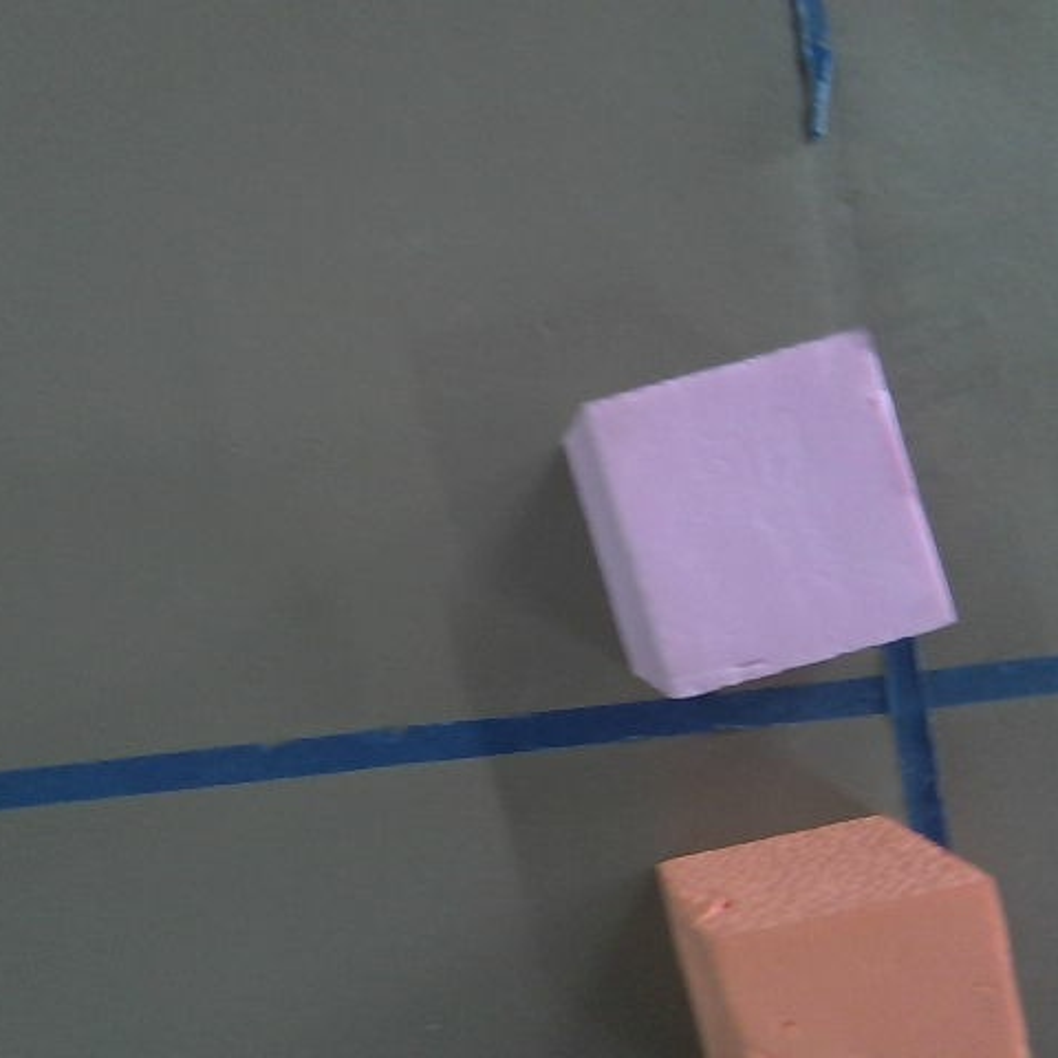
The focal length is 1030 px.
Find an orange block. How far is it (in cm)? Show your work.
Position in the image: (840, 937)
Edge pixels: (686, 987), (1005, 926)
Apparent span = √((1005 - 686)² + (987 - 926)²) = 325 px
Real span ≈ 6.8 cm
Depth = focal length × real span / apparent span = 1030 × 6.8 / 325 = 21.6 cm
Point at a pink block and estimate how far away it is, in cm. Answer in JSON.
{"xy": [757, 538], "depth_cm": 20.5}
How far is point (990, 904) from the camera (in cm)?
20.1
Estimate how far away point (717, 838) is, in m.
0.260
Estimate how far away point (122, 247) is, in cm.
26.6
